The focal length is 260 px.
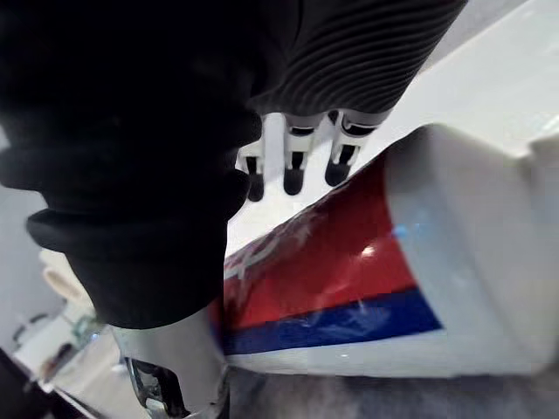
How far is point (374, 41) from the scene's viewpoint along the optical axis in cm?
6.5

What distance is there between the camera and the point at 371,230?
6.0 cm

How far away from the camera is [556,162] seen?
52 millimetres

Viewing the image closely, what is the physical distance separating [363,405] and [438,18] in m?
0.117

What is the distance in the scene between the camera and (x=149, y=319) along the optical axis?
0.066 metres

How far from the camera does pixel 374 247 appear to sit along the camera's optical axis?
0.193ft

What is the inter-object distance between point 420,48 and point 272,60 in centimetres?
4.6

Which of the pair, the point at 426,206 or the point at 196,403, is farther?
the point at 196,403

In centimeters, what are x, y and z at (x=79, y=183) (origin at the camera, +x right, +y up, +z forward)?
(-3.6, 0.7, 4.9)

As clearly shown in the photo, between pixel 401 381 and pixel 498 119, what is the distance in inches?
12.12

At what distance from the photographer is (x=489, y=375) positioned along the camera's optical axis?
0.064 meters

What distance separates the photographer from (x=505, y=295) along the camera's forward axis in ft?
0.171

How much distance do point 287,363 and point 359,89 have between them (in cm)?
9.0

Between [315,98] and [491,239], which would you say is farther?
[315,98]

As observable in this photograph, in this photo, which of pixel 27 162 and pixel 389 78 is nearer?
pixel 27 162

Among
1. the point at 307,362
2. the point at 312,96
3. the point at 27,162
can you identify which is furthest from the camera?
the point at 312,96

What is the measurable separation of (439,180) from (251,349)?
0.070 m

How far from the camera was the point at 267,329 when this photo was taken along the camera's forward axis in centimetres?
7.8

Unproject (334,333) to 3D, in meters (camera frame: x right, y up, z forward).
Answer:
(0.016, -0.028, 0.066)

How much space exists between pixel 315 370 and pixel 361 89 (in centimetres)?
8.9

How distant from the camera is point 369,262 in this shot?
0.059m

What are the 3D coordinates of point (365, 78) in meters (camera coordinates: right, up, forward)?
(0.029, 0.045, 0.083)

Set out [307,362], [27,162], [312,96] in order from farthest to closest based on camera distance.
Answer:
[312,96]
[307,362]
[27,162]
